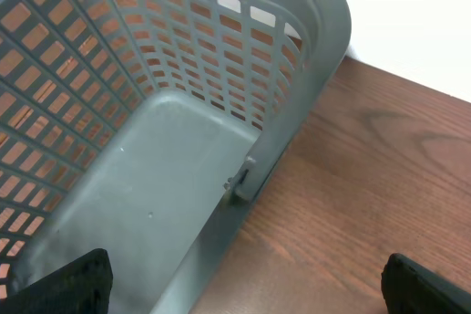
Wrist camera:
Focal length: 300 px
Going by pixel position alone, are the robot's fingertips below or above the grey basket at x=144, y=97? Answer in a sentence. The robot's fingertips appear below the grey basket at x=144, y=97 in the image.
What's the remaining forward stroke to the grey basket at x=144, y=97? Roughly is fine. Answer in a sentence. Looking down the gripper's axis, the fingertips are behind the grey basket at x=144, y=97 by 15 inches.
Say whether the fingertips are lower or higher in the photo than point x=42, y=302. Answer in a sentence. In the photo, the fingertips appear higher than point x=42, y=302.
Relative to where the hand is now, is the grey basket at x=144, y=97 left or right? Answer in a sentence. From the hand's current position, the grey basket at x=144, y=97 is to the left.
